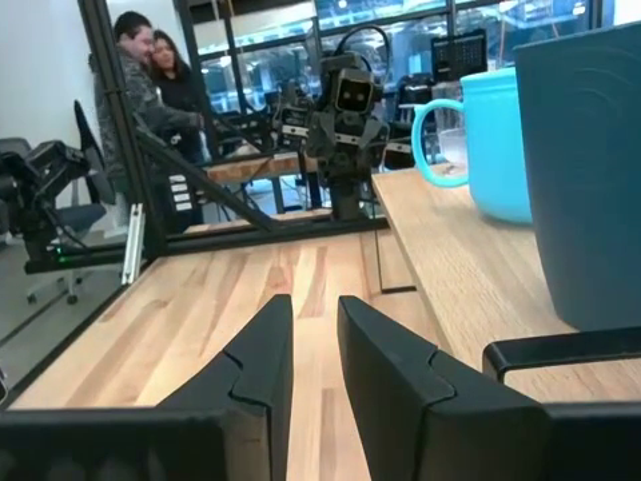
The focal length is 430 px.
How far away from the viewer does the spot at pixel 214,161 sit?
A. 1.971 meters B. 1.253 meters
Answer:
A
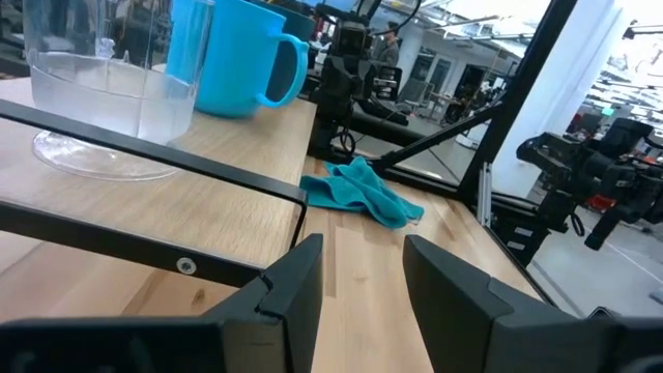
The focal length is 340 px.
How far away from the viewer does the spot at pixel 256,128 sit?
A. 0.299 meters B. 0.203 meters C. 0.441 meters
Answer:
A
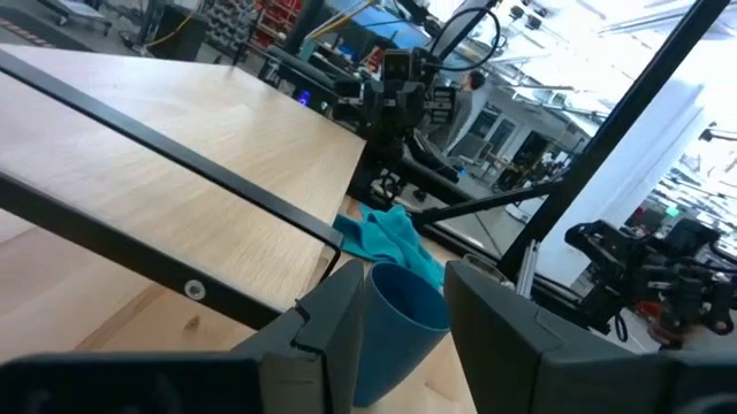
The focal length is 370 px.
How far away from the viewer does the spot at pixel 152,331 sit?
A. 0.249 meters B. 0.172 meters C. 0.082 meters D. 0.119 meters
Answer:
A
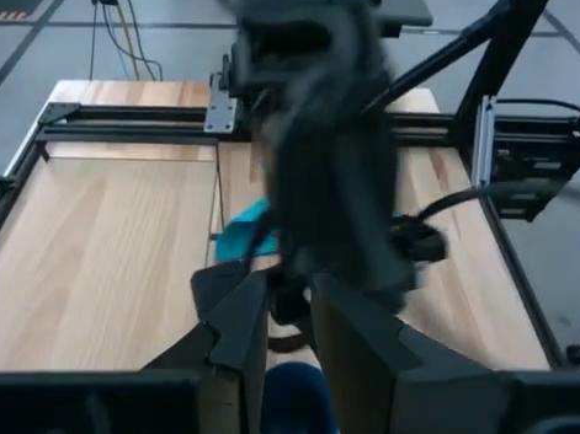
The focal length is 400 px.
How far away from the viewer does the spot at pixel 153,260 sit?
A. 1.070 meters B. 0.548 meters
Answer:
B
